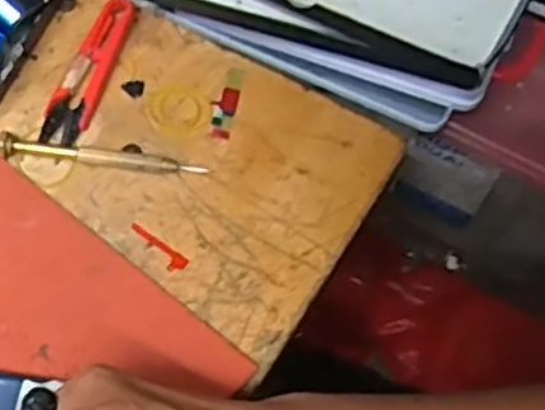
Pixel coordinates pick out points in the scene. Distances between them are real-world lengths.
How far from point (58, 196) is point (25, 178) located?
0.79 inches

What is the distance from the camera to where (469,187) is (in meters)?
0.521

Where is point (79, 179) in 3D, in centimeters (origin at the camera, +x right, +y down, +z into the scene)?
(-9.9, -1.3, 40.8)

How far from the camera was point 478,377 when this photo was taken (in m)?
0.830

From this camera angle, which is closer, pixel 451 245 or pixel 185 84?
pixel 185 84

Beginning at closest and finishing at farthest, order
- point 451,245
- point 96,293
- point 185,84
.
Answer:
point 96,293
point 185,84
point 451,245

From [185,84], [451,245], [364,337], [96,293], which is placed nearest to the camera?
[96,293]

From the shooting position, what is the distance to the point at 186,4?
45.0 centimetres

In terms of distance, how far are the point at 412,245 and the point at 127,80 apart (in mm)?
271

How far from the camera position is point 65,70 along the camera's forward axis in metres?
0.434

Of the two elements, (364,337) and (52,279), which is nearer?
(52,279)

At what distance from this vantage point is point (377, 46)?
1.388 feet

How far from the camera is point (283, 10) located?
0.436 meters

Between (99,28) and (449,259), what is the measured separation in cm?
30.2

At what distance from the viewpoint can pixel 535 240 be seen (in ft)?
1.752

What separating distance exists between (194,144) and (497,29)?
159 millimetres

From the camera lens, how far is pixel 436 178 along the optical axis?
1.749 ft

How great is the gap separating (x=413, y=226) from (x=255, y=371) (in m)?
0.259

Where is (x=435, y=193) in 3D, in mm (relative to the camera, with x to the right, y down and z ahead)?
(104, -7, 547)

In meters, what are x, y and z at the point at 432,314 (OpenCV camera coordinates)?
(0.156, 0.108, 0.835)

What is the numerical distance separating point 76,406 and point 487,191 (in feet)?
1.056

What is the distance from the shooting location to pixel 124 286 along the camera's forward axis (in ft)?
1.257
